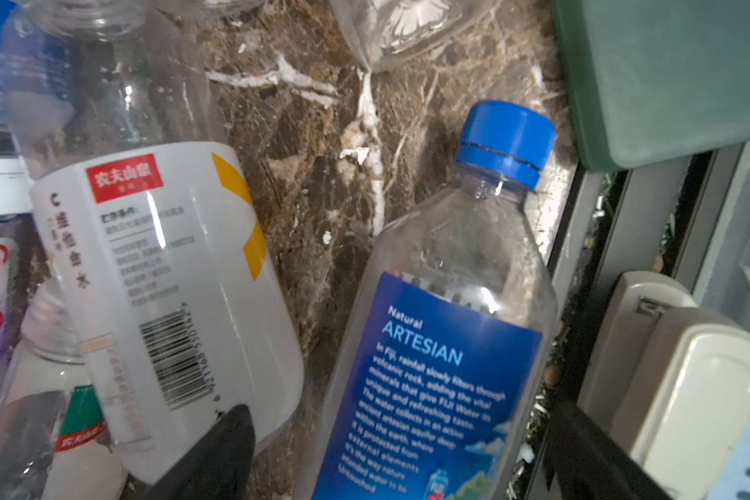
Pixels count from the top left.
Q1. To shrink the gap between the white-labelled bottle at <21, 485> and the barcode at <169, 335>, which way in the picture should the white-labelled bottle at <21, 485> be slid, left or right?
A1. Right.

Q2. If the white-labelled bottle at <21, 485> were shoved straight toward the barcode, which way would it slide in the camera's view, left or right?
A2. Right.

